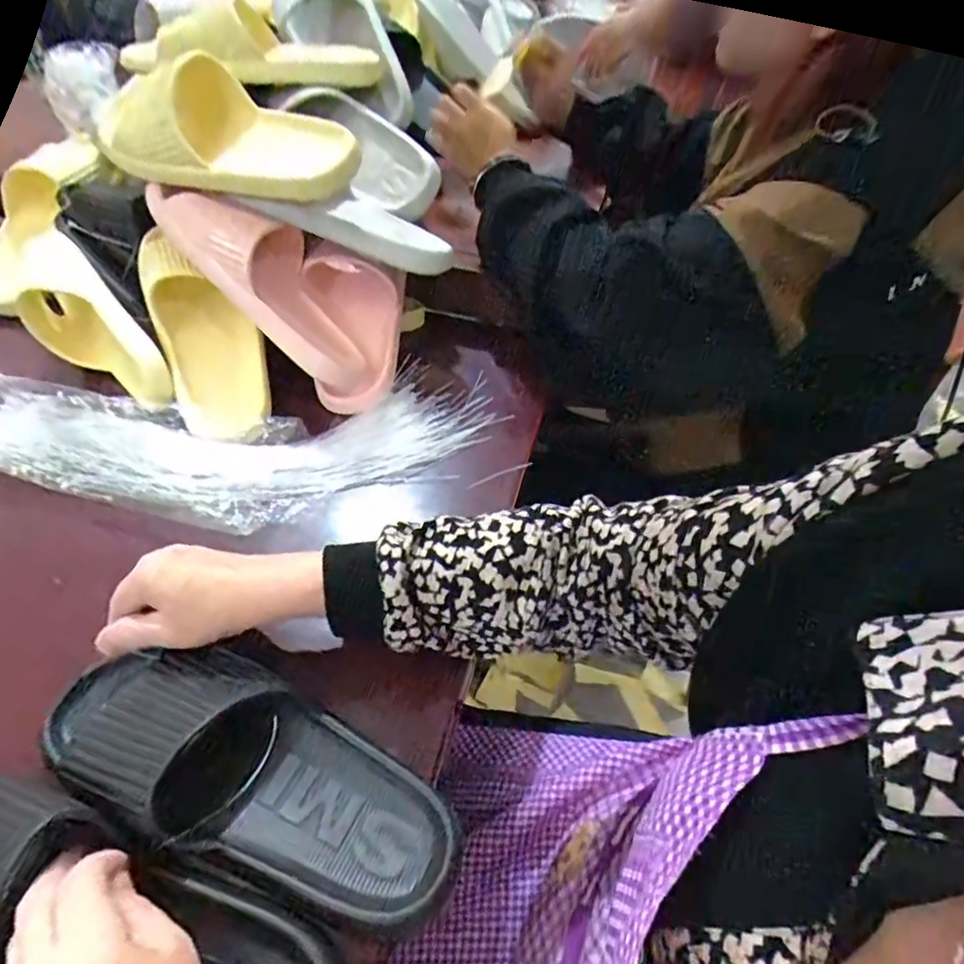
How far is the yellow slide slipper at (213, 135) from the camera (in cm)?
53.2
